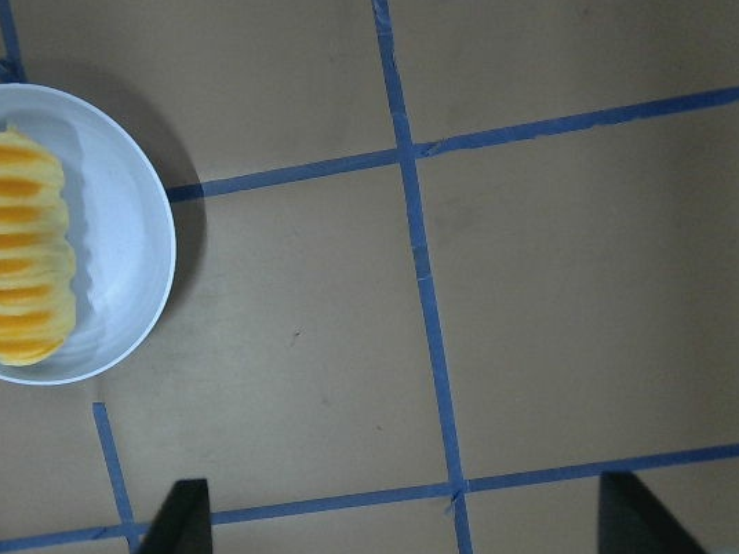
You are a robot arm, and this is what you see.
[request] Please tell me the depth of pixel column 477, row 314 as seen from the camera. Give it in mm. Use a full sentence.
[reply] The estimated depth of pixel column 477, row 314 from the camera is 436 mm.
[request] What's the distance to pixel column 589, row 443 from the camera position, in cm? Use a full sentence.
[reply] The camera is separated from pixel column 589, row 443 by 45.1 cm.
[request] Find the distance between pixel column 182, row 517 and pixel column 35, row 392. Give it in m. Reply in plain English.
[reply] Straight-line distance, pixel column 182, row 517 to pixel column 35, row 392: 0.395 m.
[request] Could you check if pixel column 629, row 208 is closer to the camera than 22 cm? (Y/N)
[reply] N
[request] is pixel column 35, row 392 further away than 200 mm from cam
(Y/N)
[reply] Y
